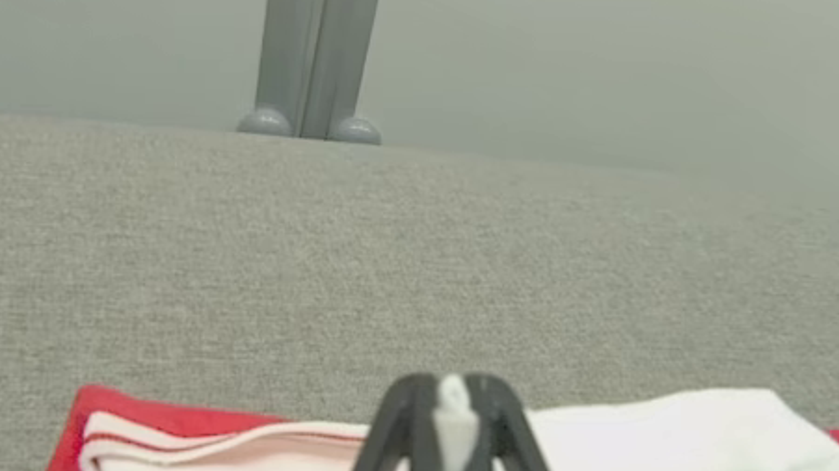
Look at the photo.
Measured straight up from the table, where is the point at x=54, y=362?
Its height is 0 millimeters.
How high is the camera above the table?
The camera is at 172 millimeters.
